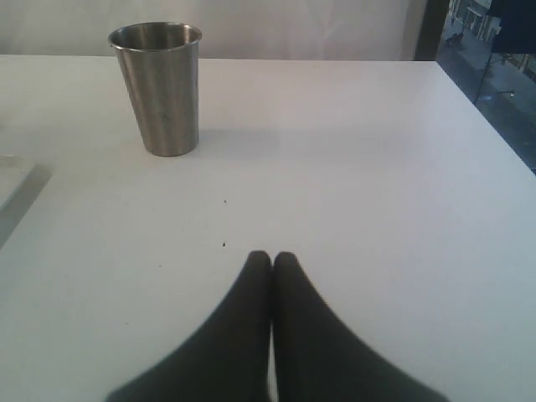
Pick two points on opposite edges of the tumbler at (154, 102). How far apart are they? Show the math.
Real size ≈ 14.0 cm
Edges: (154, 22), (154, 154)
Apparent size = 154 - 22 = 132 px
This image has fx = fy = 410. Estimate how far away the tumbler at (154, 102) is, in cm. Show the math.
Distance from the camera = focal length * real size / apparent size = 410 * 14.0 / 132 = 43.5 cm
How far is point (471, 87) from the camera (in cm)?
235.4
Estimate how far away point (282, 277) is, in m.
0.101
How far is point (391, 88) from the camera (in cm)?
61.7
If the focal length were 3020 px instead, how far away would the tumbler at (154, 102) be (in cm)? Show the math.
Distance from the camera = focal length * real size / apparent size = 3020 * 14.0 / 132 = 320.3 cm
